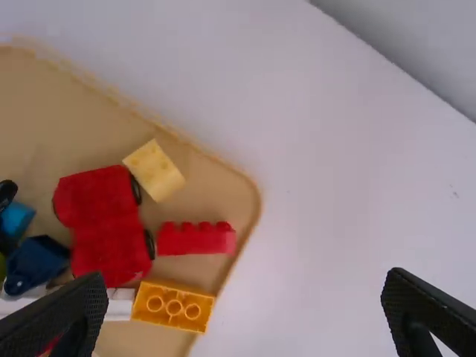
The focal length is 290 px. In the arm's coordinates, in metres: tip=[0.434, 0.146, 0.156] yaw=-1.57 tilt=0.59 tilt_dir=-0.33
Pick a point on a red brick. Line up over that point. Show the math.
Red brick: pixel (197, 239)
Where the gripper would land: (207, 239)
Gap right in the image: about -0.008 m
Gap up in the image: about 0.001 m
Image right, in the arm's axes = (cos(yaw), sin(yaw)) = (cos(-1.57), sin(-1.57)) = (0.001, -1.000)
Image up, in the arm's axes = (-sin(yaw), cos(yaw)) = (1.000, 0.001)
Move = gap right * image right + gap up * image up = -0.008 * (0.001, -1.000) + 0.001 * (1.000, 0.001) = (0.001, 0.008) m
Target = tip + move = (0.434, 0.146) + (0.001, 0.008) = (0.435, 0.154) m
Distance to move = sqrt(0.001^2 + 0.008^2) = 0.008 m
Lined up already (within 0.02 m)? 0.008 < 0.02, so yes
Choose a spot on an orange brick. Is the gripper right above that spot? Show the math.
Orange brick: pixel (173, 306)
Where the gripper would land: (207, 239)
Gap right in the image: about -0.027 m
Gap up in the image: about -0.056 m
Image right, in the arm's axes = (cos(yaw), sin(yaw)) = (cos(-1.57), sin(-1.57)) = (0.001, -1.000)
Image up, in the arm's axes = (-sin(yaw), cos(yaw)) = (1.000, 0.001)
Move = gap right * image right + gap up * image up = -0.027 * (0.001, -1.000) + (-0.056) * (1.000, 0.001) = (-0.056, 0.027) m
Target = tip + move = (0.434, 0.146) + (-0.056, 0.027) = (0.378, 0.173) m
Distance to move = sqrt((-0.056)^2 + 0.027^2) = 0.062 m
Lined up (within 0.02 m)? 0.062 >= 0.02, so no
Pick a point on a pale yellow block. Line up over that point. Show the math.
Pale yellow block: pixel (154, 169)
Where the gripper would land: (207, 239)
Gap right in the image: about -0.045 m
Gap up in the image: about 0.059 m
Image right, in the arm's axes = (cos(yaw), sin(yaw)) = (cos(-1.57), sin(-1.57)) = (0.001, -1.000)
Image up, in the arm's axes = (-sin(yaw), cos(yaw)) = (1.000, 0.001)
Move = gap right * image right + gap up * image up = -0.045 * (0.001, -1.000) + 0.059 * (1.000, 0.001) = (0.059, 0.045) m
Target = tip + move = (0.434, 0.146) + (0.059, 0.045) = (0.493, 0.191) m
Distance to move = sqrt(0.059^2 + 0.045^2) = 0.074 m
Lined up already (within 0.02 m)? 0.074 >= 0.02, so no
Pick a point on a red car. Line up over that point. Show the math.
Red car: pixel (104, 224)
Where the gripper would land: (207, 239)
Gap right in the image: about -0.080 m
Gap up in the image: about 0.014 m
Image right, in the arm's axes = (cos(yaw), sin(yaw)) = (cos(-1.57), sin(-1.57)) = (0.001, -1.000)
Image up, in the arm's axes = (-sin(yaw), cos(yaw)) = (1.000, 0.001)
Move = gap right * image right + gap up * image up = -0.080 * (0.001, -1.000) + 0.014 * (1.000, 0.001) = (0.014, 0.080) m
Target = tip + move = (0.434, 0.146) + (0.014, 0.080) = (0.448, 0.226) m
Distance to move = sqrt(0.014^2 + 0.080^2) = 0.081 m
Lined up already (within 0.02 m)? 0.081 >= 0.02, so no
